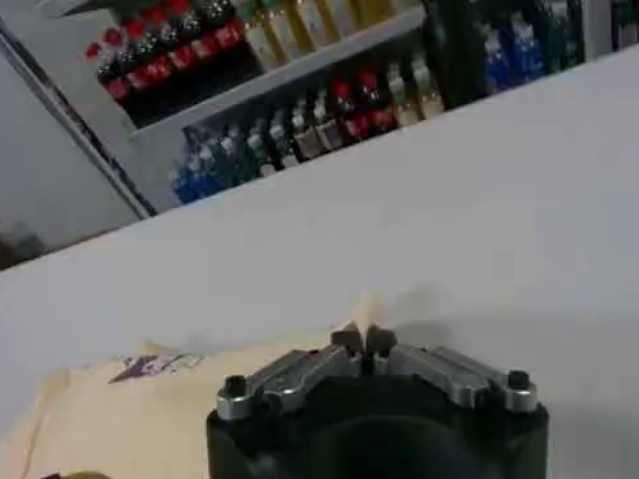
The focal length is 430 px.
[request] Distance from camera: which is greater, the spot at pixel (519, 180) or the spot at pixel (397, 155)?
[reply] The spot at pixel (397, 155), by depth.
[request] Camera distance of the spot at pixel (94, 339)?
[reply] That's 37.0 cm.
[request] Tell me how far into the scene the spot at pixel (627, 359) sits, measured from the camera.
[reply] About 16.8 cm.
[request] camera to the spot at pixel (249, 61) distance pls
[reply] It's 117.3 cm away.
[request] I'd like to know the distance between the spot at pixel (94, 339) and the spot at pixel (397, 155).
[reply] roughly 30.0 cm
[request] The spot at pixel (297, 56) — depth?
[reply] The camera is 111.6 cm from the spot at pixel (297, 56).
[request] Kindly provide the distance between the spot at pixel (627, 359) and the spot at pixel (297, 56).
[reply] Approximately 109.6 cm.
